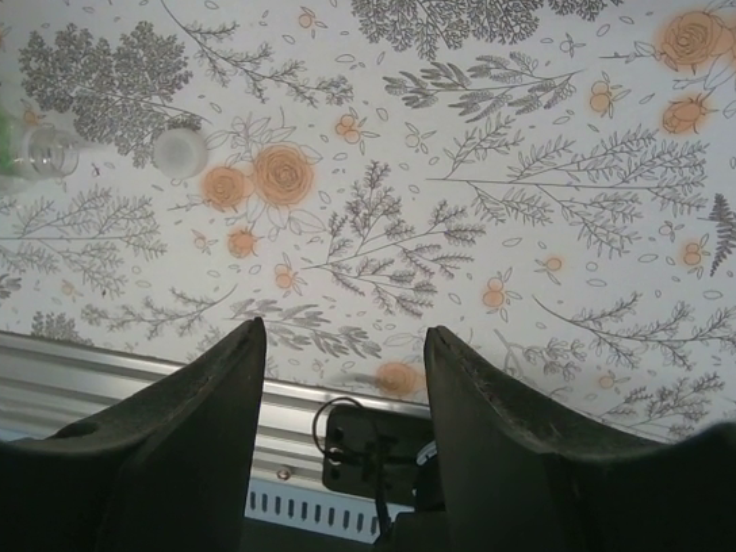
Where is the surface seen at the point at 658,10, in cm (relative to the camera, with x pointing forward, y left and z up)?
(28.2, -15.4, 14.1)

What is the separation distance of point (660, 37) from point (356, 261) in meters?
0.214

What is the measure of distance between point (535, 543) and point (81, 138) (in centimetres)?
37.8

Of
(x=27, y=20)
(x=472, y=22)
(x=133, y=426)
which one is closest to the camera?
(x=133, y=426)

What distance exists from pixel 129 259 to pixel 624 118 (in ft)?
1.094

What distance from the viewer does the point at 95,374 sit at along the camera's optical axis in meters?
0.412

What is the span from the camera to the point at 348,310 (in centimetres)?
36.4

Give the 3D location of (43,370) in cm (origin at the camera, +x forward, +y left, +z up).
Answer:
(41.8, 26.1, -7.6)

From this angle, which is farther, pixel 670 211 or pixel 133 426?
pixel 670 211

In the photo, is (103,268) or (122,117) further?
(103,268)

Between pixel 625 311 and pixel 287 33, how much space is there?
0.882 ft

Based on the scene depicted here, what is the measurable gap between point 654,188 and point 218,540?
306 millimetres

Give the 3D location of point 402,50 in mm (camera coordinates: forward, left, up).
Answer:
(306, -20, 131)

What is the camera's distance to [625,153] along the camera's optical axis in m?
0.308

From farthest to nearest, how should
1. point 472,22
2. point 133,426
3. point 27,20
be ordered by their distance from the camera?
point 27,20 > point 472,22 > point 133,426

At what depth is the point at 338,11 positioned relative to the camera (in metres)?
0.303

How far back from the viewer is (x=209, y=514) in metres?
0.089

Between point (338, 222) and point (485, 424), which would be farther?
point (338, 222)

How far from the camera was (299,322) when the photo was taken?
37.2cm

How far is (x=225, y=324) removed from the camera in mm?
381

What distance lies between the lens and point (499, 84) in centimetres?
30.5

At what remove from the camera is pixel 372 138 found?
1.063 ft

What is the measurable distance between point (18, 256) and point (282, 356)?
21.3cm
